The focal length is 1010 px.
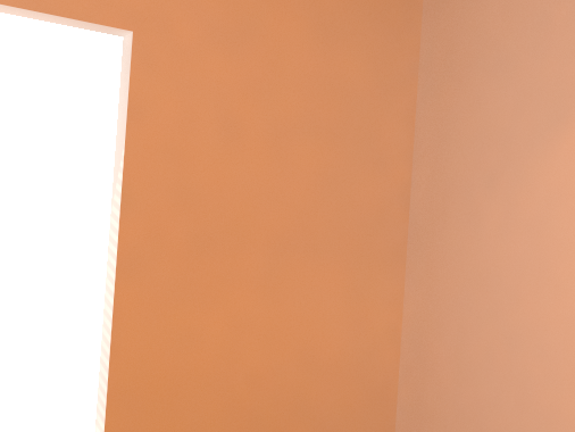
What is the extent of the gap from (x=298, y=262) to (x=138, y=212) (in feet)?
2.04

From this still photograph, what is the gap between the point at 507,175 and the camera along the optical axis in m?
3.38

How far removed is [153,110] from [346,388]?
1.22m

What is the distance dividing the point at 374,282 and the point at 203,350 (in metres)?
0.73

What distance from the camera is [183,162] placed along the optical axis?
3.46 m

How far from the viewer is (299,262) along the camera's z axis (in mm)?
3644

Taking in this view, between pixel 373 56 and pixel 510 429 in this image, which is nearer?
pixel 510 429

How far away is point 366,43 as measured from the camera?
12.5ft

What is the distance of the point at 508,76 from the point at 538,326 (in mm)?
872

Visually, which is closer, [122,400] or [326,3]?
[122,400]

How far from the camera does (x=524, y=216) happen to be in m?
3.28

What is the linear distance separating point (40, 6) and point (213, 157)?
729mm

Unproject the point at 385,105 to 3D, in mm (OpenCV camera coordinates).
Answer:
(375, -420, 3846)

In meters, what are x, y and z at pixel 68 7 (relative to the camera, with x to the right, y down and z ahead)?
(-0.69, -0.66, 3.30)

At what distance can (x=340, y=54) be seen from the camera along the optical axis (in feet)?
12.3

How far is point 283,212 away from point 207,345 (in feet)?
1.80

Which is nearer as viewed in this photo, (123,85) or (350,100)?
(123,85)

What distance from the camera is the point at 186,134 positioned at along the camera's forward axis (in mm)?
3467

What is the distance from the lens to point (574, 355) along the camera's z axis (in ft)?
9.86

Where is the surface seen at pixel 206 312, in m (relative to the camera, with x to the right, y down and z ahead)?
(-0.28, 0.33, 3.47)

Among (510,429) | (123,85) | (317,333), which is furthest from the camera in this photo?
(317,333)

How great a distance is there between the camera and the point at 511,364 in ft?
10.7

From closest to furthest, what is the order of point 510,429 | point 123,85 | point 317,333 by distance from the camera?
point 510,429, point 123,85, point 317,333
